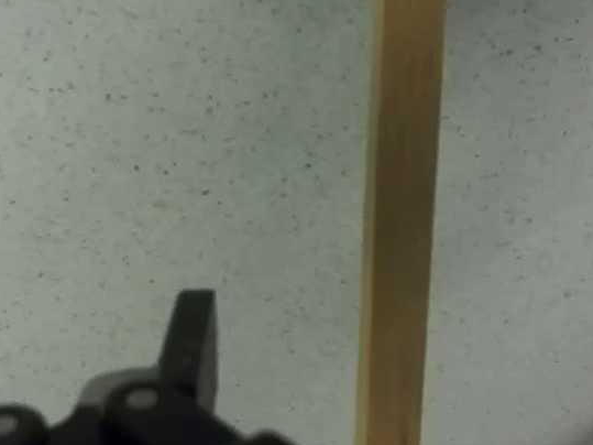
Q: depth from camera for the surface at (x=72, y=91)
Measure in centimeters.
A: 27.4cm
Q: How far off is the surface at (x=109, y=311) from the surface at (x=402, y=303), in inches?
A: 7.3in
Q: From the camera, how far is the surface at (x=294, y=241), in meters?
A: 0.336m
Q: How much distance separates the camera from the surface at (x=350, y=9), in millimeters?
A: 282mm
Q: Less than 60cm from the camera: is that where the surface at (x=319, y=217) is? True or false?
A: True
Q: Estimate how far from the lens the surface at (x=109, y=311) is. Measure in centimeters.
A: 33.3cm
